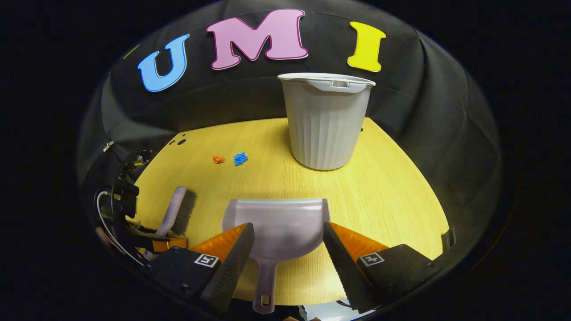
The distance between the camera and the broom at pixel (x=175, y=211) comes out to 0.23 m.
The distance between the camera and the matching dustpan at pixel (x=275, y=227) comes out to 0.24 m.
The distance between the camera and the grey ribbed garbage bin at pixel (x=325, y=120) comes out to 0.25 m.
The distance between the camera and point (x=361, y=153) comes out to 0.39 m.
